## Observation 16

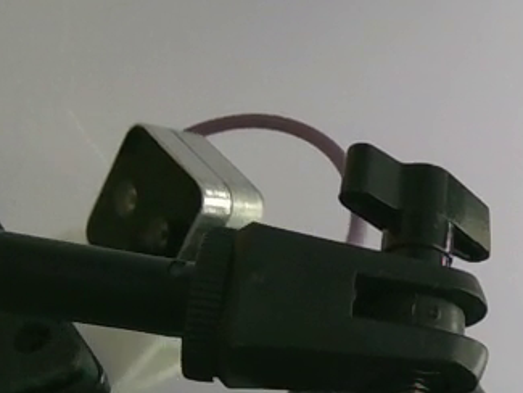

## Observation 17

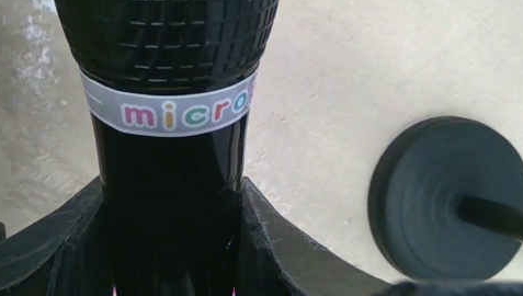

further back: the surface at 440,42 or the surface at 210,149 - the surface at 440,42
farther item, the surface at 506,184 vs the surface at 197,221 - the surface at 506,184
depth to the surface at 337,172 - 0.304 m
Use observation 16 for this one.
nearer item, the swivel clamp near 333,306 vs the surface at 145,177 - the swivel clamp near 333,306
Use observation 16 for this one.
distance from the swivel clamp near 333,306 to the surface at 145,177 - 0.118 m
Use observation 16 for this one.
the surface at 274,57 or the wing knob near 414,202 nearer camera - the wing knob near 414,202
